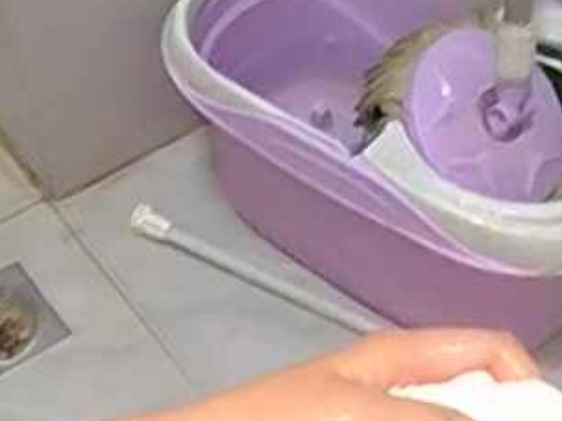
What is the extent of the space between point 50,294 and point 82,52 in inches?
9.05

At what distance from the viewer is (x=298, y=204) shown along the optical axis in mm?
1026

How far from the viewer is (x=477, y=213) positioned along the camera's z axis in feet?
2.50

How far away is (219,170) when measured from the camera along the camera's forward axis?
1051 millimetres

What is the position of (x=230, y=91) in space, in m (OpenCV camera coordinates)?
(-0.038, -0.093, 0.841)

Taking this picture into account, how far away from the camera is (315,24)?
1002 millimetres

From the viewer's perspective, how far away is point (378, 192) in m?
0.79

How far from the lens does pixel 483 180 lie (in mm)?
799

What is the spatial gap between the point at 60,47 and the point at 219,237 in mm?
230

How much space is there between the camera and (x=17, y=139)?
106.7 centimetres

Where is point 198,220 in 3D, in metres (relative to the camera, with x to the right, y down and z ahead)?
(-0.079, 0.011, 1.049)

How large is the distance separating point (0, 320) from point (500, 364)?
700 millimetres

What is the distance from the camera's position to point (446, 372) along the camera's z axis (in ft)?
1.08

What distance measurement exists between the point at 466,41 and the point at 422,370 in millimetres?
549

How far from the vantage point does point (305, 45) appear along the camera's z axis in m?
1.01

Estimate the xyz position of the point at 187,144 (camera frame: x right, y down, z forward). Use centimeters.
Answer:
(-9.1, -6.5, 107.3)

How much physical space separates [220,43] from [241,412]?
69.8cm

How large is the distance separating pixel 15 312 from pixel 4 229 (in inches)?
3.86
